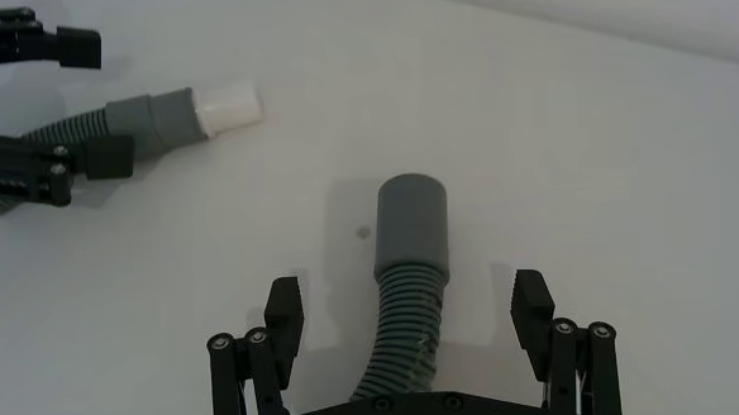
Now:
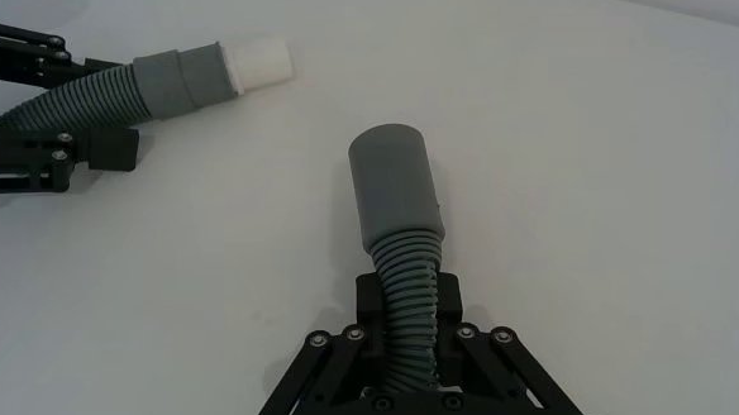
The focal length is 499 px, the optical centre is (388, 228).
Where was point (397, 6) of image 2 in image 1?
[361, 75]
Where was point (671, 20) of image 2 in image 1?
[600, 84]
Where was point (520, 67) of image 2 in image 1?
[469, 128]
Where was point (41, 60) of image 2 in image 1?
moved
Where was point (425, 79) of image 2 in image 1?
[386, 140]
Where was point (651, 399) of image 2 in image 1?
out of view
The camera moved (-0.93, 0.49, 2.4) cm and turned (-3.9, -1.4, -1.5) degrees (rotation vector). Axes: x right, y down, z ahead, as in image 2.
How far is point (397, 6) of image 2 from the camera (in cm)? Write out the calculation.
Match in image 1: (361, 75)
Lens distortion: small
With the camera's turn undone = (361, 75) rotated by (3.9, 1.4, 1.5) degrees = (377, 37)
Shift in y = 37 - 6 = 31 px
Pixels from centre = 37 - 228 = -191 px
Depth = (focal length * move down - pixels from centre * move ahead) / shift = (499 * 0.49 - (-191) * 2.4) / 31 = (244.51 - (-458.4)) / 31 = 702.91 / 31 = 22.7 cm
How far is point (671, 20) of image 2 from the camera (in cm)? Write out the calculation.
Match in image 1: (600, 84)
Lens distortion: small
With the camera's turn undone = (600, 84) rotated by (3.9, 1.4, 1.5) degrees = (624, 51)
Shift in x = 624 - 671 = -47 px
Pixels from centre = 624 - 388 = 236 px
Depth = (focal length * move right - pixels from centre * move ahead) / shift = (499 * (-0.93) - 236 * 2.4) / (-47) = (-464.07 - 566.4) / (-47) = -1030.47 / (-47) = 21.9 cm
